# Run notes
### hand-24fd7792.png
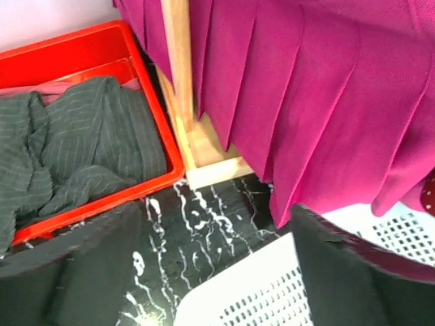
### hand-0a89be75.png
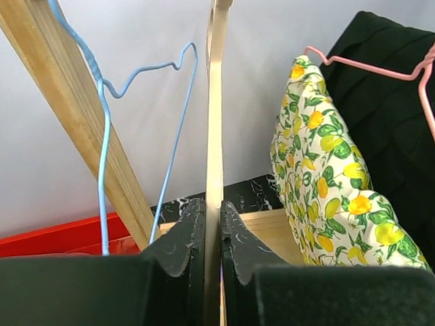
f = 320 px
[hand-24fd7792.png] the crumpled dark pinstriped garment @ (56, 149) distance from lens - 475 mm
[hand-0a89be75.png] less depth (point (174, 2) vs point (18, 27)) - point (18, 27)
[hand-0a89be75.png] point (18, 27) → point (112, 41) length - 282 mm
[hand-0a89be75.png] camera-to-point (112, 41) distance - 427 mm
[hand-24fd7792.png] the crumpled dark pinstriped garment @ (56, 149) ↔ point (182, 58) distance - 267 mm
